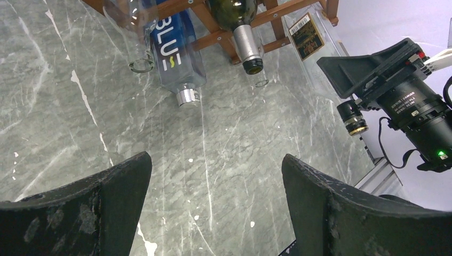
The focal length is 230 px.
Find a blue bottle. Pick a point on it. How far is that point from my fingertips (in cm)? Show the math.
Where the fingertips would meet: pixel (215, 156), depth: about 14.9 cm
Blue bottle: pixel (178, 60), depth: about 34.4 cm
Ahead = object depth - fingertip depth = 34.4 - 14.9 = 19.5 cm
Right of the fingertips: about -6.4 cm
Down from the fingertips: about -12.1 cm
Total distance = sqrt(ahead^2 + right^2 + down^2) = sqrt(19.5^2 + (-6.4)^2 + (-12.1)^2) = 23.8 cm
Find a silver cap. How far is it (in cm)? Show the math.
Location: (187, 96)
Opposite edges: (176, 99), (198, 95)
Apparent size = sqrt((198 - 176)^2 + (99 - 95)^2) = 22 px
Physical size: about 3.3 cm
Distance = focal length * physical size / apparent size = 230 * 3.3 / 22 = 34.5 cm
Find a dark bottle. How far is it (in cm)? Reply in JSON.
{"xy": [234, 13], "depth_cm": 33.5}
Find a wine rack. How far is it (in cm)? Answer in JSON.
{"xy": [283, 10], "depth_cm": 38.4}
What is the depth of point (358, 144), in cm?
63.1
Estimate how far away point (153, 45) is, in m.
0.363
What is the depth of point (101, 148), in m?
0.346
